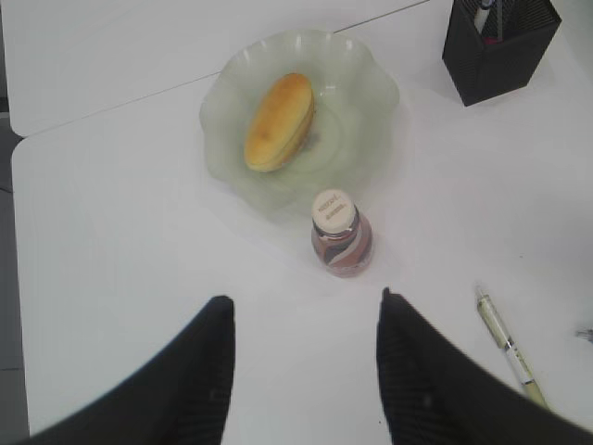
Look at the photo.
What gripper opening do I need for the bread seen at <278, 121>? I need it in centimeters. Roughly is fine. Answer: 6 cm
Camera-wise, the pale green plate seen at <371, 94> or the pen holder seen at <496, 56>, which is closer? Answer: The pen holder
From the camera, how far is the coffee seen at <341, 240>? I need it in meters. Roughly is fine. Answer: 0.36 m
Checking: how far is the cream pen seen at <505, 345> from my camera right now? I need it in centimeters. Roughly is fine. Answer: 43 cm
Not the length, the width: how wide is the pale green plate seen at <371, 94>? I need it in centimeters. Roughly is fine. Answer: 20 cm
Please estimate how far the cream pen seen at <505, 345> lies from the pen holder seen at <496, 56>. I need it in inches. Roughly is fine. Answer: 11 in
